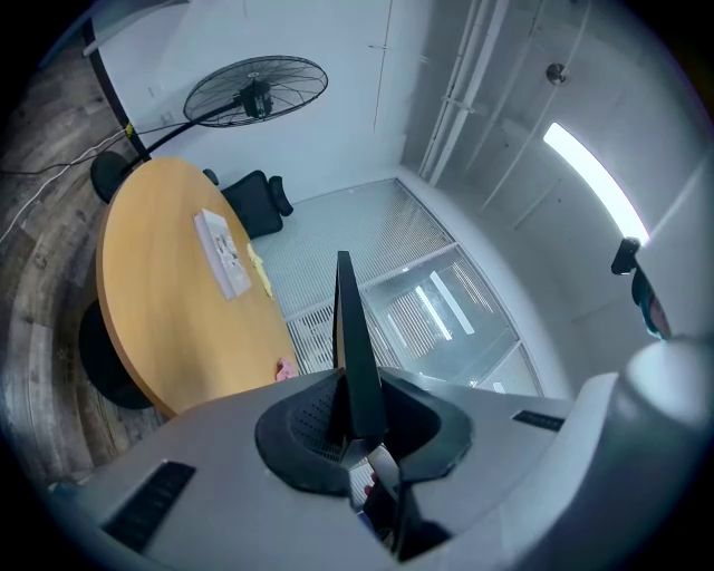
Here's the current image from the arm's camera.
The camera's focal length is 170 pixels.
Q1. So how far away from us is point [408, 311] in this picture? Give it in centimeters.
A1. about 120.7 centimeters

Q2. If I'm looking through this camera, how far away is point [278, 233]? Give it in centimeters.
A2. about 138.3 centimeters

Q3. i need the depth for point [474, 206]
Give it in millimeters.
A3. about 1727 millimeters

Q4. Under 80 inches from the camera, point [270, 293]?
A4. yes

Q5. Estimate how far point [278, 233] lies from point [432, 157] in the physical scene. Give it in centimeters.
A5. about 190.8 centimeters

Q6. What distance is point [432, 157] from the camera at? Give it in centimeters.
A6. about 161.9 centimeters

